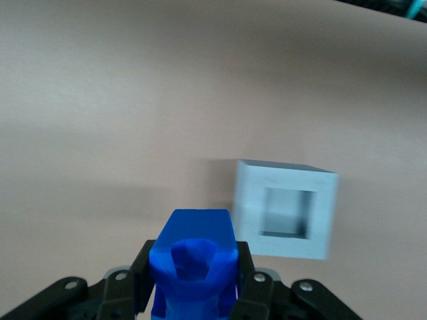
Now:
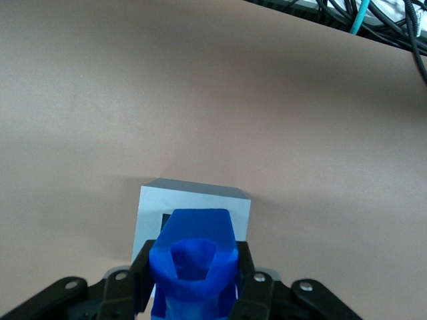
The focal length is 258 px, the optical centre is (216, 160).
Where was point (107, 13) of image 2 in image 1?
[187, 13]
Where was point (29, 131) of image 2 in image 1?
[125, 123]
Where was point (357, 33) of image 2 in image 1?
[414, 18]
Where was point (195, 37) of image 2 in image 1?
[266, 31]
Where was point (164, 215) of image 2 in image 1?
[266, 188]
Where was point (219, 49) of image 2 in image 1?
[288, 41]
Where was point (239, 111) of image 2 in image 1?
[307, 97]
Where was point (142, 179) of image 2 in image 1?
[225, 161]
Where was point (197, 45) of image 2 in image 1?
[269, 39]
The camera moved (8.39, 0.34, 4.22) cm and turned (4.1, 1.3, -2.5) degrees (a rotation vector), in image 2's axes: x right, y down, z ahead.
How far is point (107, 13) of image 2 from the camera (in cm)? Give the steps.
Same point in image 1: (187, 13)
Lens distortion: small
With the camera's turn undone = (187, 13) rotated by (-4.1, -1.3, 2.5) degrees = (188, 35)
Shift in x = 188 − 107 = 81 px
Pixels from centre = 188 − 216 = -28 px
Depth = (focal length × move right − pixels from centre × move ahead) / shift = (258 × 8.39 − (-28) × 4.22) / 81 = (2164.62 − (-118.16)) / 81 = 2282.78 / 81 = 28.2 cm
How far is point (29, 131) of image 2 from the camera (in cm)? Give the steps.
Same point in image 1: (125, 123)
Lens distortion: small
With the camera's turn undone = (125, 123) rotated by (-4.1, -1.3, 2.5) degrees = (120, 137)
Shift in x = 120 − 29 = 91 px
Pixels from centre = 120 − 216 = -96 px
Depth = (focal length × move right − pixels from centre × move ahead) / shift = (258 × 8.39 − (-96) × 4.22) / 91 = (2164.62 − (-405.12)) / 91 = 2569.74 / 91 = 28.2 cm
